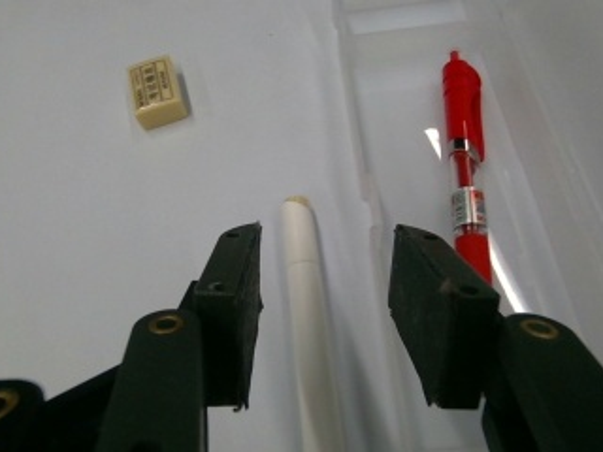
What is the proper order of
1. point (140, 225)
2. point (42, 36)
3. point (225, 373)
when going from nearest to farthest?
point (225, 373)
point (140, 225)
point (42, 36)

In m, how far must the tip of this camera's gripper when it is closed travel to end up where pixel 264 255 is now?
0.057

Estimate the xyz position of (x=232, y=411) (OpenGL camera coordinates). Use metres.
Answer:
(-0.024, -0.065, -0.142)

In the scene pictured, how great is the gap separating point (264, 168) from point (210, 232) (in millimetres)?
38

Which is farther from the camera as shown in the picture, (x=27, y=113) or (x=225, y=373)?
(x=27, y=113)

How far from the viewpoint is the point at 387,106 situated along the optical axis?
19.2 cm

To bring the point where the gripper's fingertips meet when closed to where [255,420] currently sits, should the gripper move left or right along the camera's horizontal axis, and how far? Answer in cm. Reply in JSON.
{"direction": "left", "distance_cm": 2.0}

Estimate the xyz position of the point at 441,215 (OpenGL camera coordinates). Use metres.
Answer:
(0.056, 0.004, -0.167)

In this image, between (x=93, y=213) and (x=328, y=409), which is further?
(x=93, y=213)

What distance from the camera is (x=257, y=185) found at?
18.0 cm

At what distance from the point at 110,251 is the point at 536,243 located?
0.172 m

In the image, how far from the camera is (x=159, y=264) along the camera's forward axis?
0.168 m

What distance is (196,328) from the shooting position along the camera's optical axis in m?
0.066

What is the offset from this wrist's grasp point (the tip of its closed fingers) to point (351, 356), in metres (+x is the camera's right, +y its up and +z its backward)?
(0.013, -0.040, -0.034)

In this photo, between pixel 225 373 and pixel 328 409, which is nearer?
pixel 225 373

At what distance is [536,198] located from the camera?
166 millimetres

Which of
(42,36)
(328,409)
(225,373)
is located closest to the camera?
(225,373)

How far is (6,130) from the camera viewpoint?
0.207 meters

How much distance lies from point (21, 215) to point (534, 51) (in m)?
0.254

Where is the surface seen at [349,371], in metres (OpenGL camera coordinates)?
(0.017, -0.051, -0.145)

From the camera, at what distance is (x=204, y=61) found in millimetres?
215

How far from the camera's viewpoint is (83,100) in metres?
0.211

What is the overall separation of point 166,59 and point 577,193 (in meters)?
0.193

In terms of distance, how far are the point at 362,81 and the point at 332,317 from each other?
0.115 metres

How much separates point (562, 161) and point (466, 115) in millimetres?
44

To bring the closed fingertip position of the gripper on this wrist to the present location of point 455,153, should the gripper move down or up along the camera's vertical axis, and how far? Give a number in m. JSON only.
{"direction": "up", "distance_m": 0.036}

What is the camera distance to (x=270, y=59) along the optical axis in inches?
8.33
